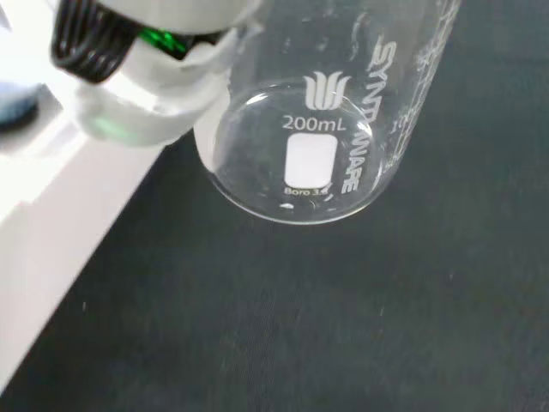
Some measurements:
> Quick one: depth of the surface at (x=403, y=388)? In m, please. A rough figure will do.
0.19m
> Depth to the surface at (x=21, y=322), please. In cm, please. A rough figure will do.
16cm
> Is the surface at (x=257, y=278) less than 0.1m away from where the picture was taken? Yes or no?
no
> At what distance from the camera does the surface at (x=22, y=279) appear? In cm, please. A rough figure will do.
15cm
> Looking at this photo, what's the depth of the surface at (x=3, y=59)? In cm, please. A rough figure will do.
17cm
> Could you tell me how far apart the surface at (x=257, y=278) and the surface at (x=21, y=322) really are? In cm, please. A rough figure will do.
9cm
